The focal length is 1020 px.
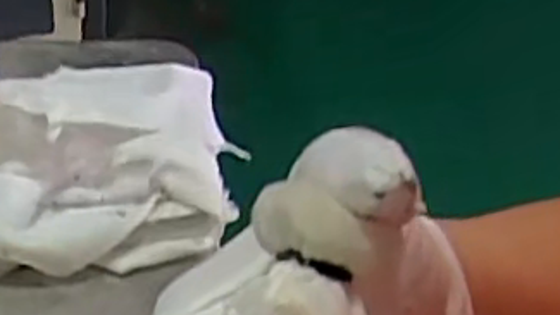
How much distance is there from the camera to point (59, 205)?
47.4 cm

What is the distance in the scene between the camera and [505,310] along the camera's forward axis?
34.1 cm

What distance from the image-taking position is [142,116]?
52.8 cm

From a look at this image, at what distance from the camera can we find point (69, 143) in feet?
1.508

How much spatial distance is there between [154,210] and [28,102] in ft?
0.299

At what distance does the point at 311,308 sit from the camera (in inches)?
8.05

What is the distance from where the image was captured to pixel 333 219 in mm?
213

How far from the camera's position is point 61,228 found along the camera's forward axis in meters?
0.469

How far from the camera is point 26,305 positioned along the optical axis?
459 millimetres

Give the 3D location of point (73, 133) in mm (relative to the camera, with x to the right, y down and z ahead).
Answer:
(-93, -11, 458)

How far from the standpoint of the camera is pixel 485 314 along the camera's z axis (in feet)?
1.095

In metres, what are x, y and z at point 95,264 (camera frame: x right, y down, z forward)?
(-0.085, 0.049, 0.474)

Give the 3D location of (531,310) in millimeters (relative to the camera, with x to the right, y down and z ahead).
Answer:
(83, 50, 351)
